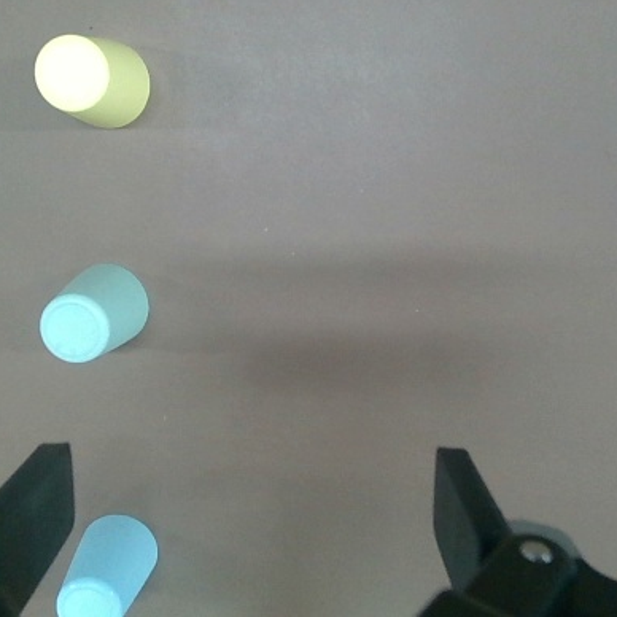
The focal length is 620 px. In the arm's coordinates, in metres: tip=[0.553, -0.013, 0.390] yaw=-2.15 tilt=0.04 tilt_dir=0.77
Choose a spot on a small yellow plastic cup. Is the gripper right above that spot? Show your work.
Small yellow plastic cup: at (91, 77)
Going straight down, the gripper lands at: (302, 257)
Offset right in the picture ≈ -0.146 m
Offset up in the picture ≈ 0.147 m
Picture right, in the arm's axes = (cos(yaw), sin(yaw)) = (cos(-2.15), sin(-2.15)) = (-0.547, -0.837)
Picture up, in the arm's axes = (-sin(yaw), cos(yaw)) = (0.837, -0.547)
Move = offset right × picture right + offset up × picture up = -0.146 × (-0.547, -0.837) + 0.147 × (0.837, -0.547) = (0.203, 0.042) m
New position = tip + move = (0.553, -0.013) + (0.203, 0.042) = (0.756, 0.029) m
Distance to move = √(0.203² + 0.042²) = 0.207 m
Lined up (within 0.02 m)? 0.207 ≥ 0.02, so no
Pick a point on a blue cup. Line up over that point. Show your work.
Blue cup: at (115, 557)
Going straight down, the gripper lands at: (302, 257)
Offset right in the picture ≈ -0.162 m
Offset up in the picture ≈ -0.251 m
Picture right, in the arm's axes = (cos(yaw), sin(yaw)) = (cos(-2.15), sin(-2.15)) = (-0.547, -0.837)
Picture up, in the arm's axes = (-sin(yaw), cos(yaw)) = (0.837, -0.547)
Move = offset right × picture right + offset up × picture up = -0.162 × (-0.547, -0.837) + (-0.251) × (0.837, -0.547) = (-0.121, 0.273) m
New position = tip + move = (0.553, -0.013) + (-0.121, 0.273) = (0.432, 0.260) m
Distance to move = √((-0.121)² + 0.273²) = 0.299 m
Lined up already (within 0.02 m)? 0.299 ≥ 0.02, so no
